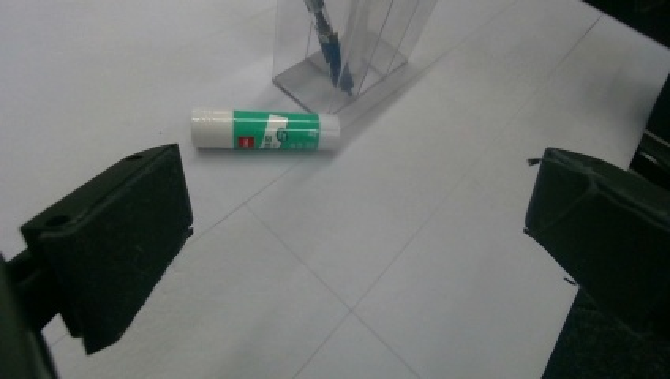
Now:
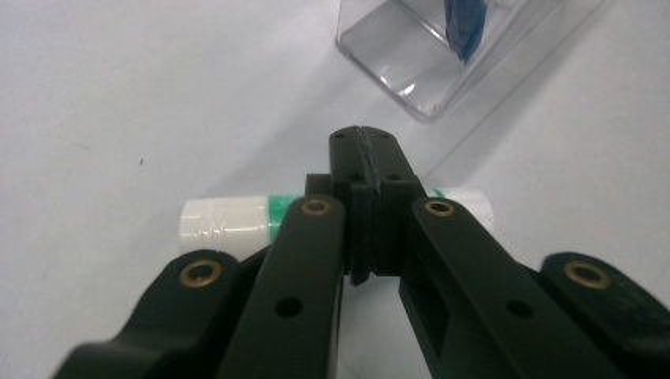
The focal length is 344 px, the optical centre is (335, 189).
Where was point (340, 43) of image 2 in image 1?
[275, 81]
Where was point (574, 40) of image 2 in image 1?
[407, 86]
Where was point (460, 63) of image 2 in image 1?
[342, 94]
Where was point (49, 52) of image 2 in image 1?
[107, 76]
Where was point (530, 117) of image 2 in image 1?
[380, 121]
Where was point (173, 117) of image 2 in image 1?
[178, 111]
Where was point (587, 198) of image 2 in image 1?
[408, 160]
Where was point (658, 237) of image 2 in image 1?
[445, 180]
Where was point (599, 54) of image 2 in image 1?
[421, 93]
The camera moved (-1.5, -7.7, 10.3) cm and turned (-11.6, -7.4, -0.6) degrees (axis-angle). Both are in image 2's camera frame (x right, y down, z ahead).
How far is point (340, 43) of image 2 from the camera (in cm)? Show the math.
Match in image 1: (275, 81)
Lens distortion: small
Corrected for the turn = (275, 81) rotated by (11.6, 7.4, 0.6) degrees = (318, 0)
Parallax in y = 0 - 43 = -43 px
Pixels from centre = 0 - 189 = -189 px
Depth = (focal length * move down - pixels from centre * move ahead) / parallax = (344 * (-7.7) - (-189) * 10.3) / (-43) = (-2648.8 - (-1946.7)) / (-43) = -702.1 / (-43) = 16.3 cm
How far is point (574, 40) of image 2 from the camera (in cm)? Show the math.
Match in image 1: (407, 86)
Lens distortion: small
Corrected for the turn = (407, 86) rotated by (11.6, 7.4, 0.6) degrees = (466, -1)
Parallax in x = 466 - 574 = -108 px
Pixels from centre = 466 - 335 = 131 px
Depth = (focal length * move right - pixels from centre * move ahead) / parallax = (344 * (-1.5) - 131 * 10.3) / (-108) = (-516 - 1349.3) / (-108) = -1865.3 / (-108) = 17.3 cm
